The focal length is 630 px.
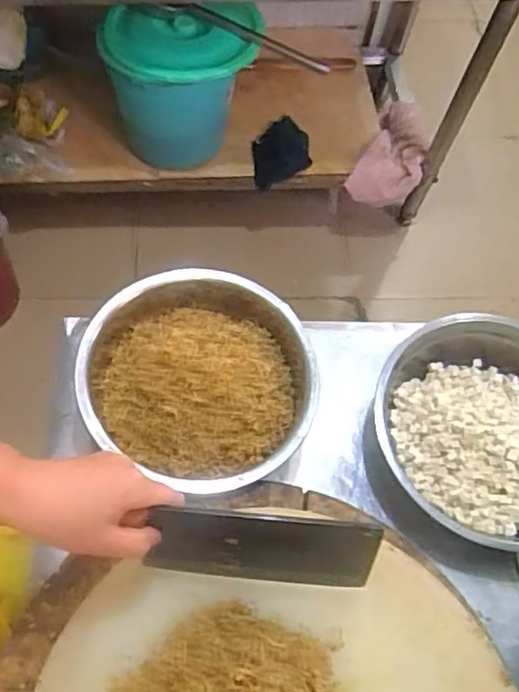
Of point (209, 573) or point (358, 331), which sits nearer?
point (209, 573)

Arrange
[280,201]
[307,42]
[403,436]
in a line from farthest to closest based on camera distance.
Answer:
[307,42] → [280,201] → [403,436]

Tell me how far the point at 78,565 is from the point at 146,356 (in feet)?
0.653

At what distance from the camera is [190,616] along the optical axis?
0.496 m

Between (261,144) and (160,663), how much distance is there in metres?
1.483

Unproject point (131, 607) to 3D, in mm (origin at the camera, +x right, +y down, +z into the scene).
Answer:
(-105, 211, 501)

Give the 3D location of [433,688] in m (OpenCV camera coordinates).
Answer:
(0.128, 0.258, 0.491)

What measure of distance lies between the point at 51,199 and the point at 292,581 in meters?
1.580

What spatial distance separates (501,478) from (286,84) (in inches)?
59.41

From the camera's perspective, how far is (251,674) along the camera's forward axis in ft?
1.477

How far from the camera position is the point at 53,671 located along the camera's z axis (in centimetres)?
47.3

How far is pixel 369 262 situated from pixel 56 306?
36.27 inches

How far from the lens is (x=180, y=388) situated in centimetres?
58.5

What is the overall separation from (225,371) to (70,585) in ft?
0.767

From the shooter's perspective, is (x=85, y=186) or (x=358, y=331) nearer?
(x=358, y=331)

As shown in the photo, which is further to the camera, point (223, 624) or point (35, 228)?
point (35, 228)

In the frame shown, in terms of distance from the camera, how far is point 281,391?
644mm

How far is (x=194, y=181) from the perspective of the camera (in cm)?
165.7

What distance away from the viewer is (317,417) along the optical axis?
2.334ft

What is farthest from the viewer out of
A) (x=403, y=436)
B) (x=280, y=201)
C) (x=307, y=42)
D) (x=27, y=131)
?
(x=307, y=42)

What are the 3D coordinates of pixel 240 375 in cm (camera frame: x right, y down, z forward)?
(-2.0, 2.8, 61.5)

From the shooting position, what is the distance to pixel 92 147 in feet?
5.377

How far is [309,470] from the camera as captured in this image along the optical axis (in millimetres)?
684
